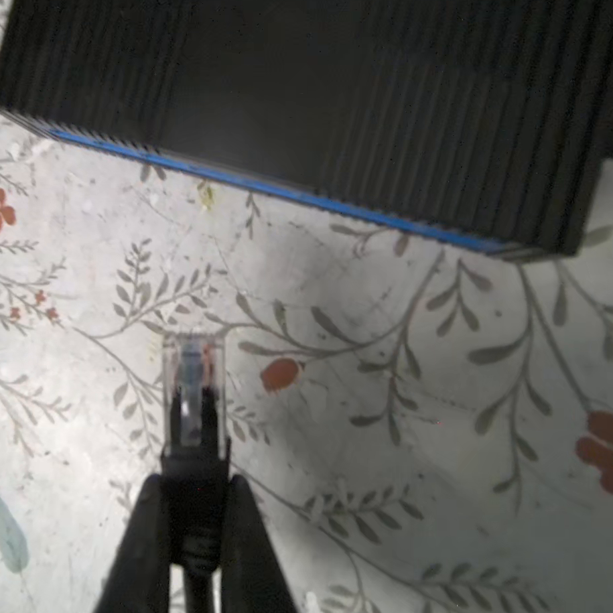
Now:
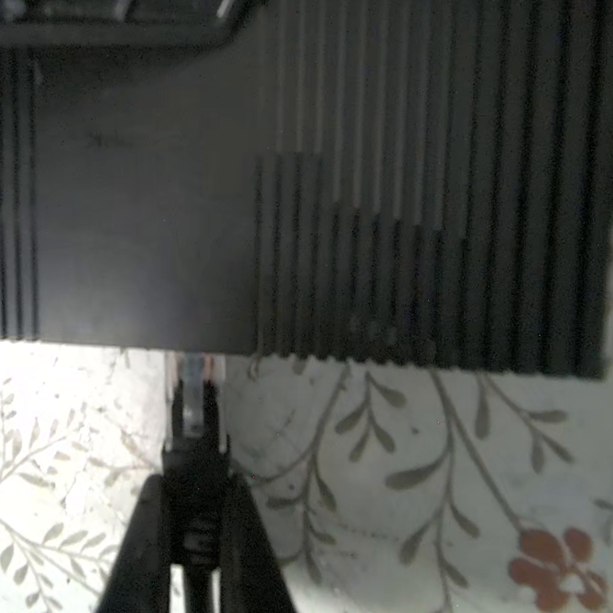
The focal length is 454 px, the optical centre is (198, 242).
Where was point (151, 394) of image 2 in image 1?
[267, 263]
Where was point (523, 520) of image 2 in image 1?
[593, 403]
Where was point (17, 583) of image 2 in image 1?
[125, 418]
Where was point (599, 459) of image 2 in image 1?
out of view
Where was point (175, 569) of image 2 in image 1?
on the gripper
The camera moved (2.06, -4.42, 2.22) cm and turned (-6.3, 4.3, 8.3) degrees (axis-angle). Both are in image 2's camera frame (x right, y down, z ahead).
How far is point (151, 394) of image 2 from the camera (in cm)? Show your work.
In image 1: (267, 263)
Lens distortion: small, but non-square pixels can throw off triangulation
Depth by eye ≈ 10.6 cm
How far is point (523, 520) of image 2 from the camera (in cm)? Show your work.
In image 1: (593, 403)
Lens distortion: small, but non-square pixels can throw off triangulation
Depth by eye ≈ 9.4 cm
